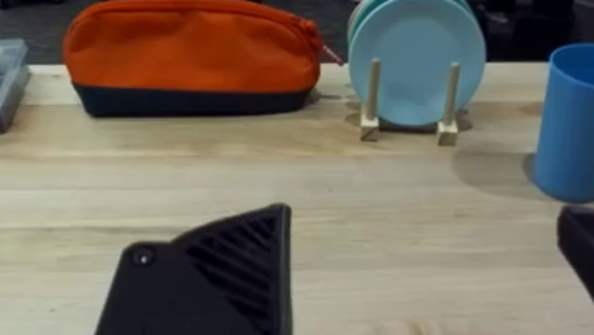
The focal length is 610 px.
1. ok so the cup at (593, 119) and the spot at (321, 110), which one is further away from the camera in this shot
The spot at (321, 110).
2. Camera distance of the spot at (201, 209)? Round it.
46 centimeters.
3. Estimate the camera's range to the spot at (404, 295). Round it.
39 centimeters.
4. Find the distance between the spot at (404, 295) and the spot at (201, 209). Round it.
17 centimeters.
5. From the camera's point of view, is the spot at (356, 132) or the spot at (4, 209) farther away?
The spot at (356, 132).
